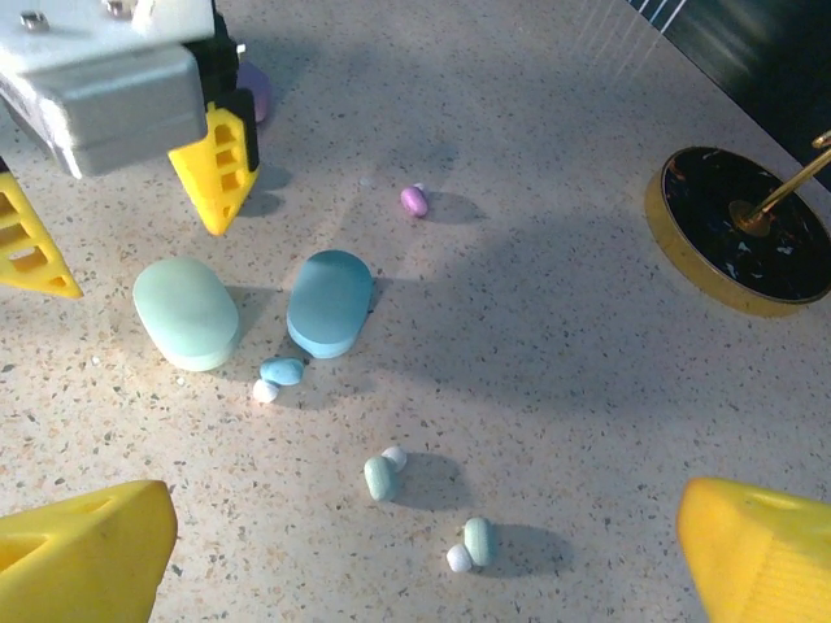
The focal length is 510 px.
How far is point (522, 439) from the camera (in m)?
0.281
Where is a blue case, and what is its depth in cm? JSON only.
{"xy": [329, 303], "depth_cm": 26.3}
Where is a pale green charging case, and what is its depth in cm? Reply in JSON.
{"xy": [186, 312], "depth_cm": 24.4}
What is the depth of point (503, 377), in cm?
29.7
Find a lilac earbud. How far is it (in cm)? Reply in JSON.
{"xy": [416, 200], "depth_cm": 33.0}
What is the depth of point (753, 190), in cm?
41.3
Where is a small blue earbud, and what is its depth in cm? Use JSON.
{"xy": [279, 373], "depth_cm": 25.1}
